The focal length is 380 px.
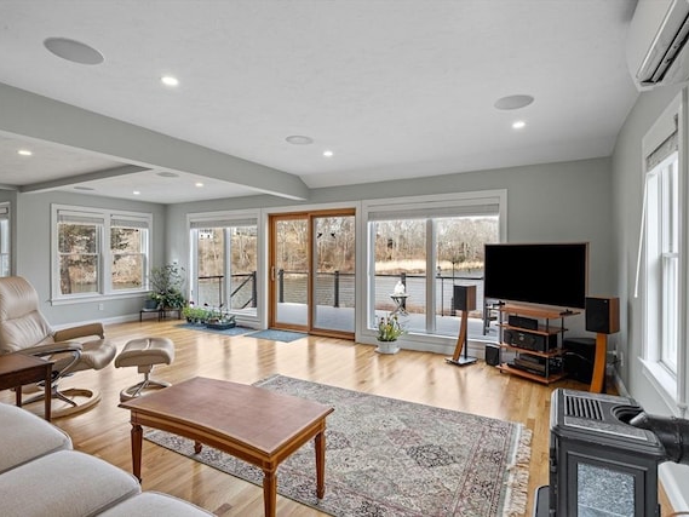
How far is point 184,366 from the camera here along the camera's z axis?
4.43 metres

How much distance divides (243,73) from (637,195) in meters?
2.93

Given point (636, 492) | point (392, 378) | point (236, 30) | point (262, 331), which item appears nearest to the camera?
point (636, 492)

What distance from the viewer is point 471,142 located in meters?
3.92

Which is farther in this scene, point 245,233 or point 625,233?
point 245,233

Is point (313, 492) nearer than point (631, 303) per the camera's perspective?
Yes

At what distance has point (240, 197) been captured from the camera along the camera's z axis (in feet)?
22.6

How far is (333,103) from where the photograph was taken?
2.91m

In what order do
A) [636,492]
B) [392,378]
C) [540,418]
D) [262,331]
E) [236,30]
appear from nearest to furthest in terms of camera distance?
[636,492] → [236,30] → [540,418] → [392,378] → [262,331]

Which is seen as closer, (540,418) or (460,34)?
(460,34)

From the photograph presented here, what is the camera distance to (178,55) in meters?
2.17

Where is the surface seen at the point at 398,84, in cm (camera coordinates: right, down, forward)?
(37, -117, 256)

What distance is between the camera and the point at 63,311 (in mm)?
6574

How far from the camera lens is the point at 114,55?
217 centimetres

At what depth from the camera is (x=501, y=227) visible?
4.59m

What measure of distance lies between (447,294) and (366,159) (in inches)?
81.6

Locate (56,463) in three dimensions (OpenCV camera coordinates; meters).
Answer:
(-1.14, 0.81, 1.50)

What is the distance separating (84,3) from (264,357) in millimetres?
3902

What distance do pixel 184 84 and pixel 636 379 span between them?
12.8ft

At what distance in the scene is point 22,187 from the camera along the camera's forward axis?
19.6 ft

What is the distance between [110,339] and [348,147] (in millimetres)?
4698

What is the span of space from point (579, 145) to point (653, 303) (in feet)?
6.67

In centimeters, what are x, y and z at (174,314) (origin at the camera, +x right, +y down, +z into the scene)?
(-347, 114, 780)
